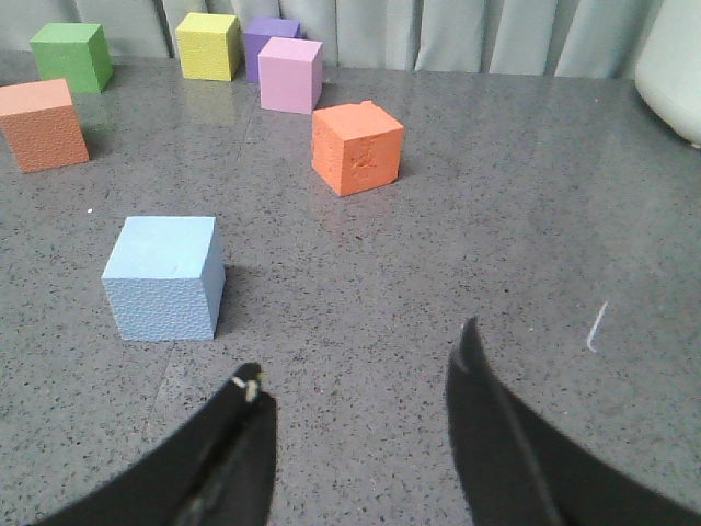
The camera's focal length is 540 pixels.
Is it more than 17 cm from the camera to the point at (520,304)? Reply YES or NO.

YES

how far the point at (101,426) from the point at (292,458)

Roughly 11.4 cm in a straight line.

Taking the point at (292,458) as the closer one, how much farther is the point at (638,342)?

Around 7.6 cm deeper.

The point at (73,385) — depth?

Estimated at 33.8 cm.

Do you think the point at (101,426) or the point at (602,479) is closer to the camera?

The point at (602,479) is nearer.

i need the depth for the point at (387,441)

It's 31.7 cm away.

